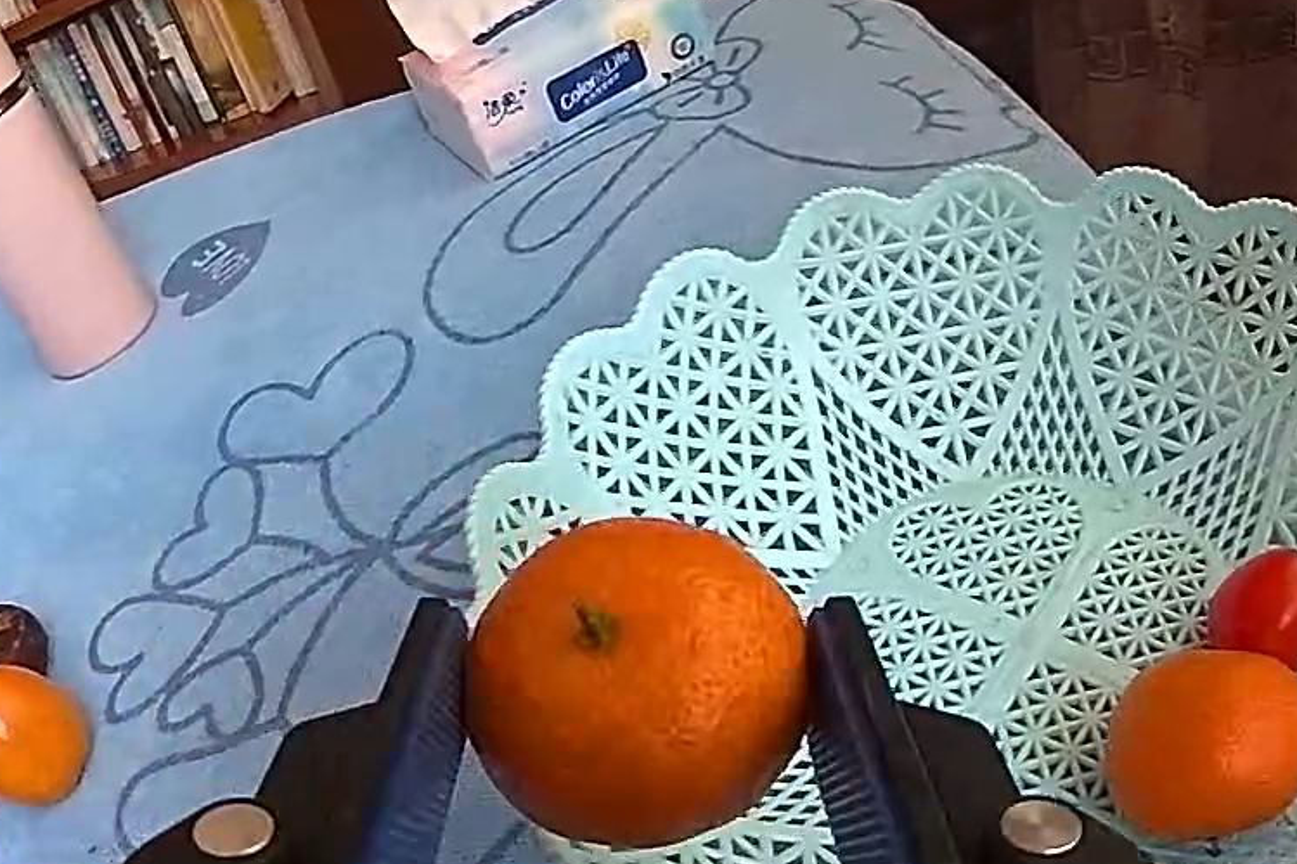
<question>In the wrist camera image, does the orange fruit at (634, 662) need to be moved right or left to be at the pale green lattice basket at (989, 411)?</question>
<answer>right</answer>
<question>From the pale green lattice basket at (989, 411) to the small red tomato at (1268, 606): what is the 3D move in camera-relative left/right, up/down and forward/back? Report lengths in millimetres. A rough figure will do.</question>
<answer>right: 31mm / down: 34mm / back: 83mm</answer>
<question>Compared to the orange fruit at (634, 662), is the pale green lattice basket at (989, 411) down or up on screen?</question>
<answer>up</answer>
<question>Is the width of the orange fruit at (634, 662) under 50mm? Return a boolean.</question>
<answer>true</answer>
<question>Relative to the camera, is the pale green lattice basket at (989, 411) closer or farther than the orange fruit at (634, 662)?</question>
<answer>farther</answer>
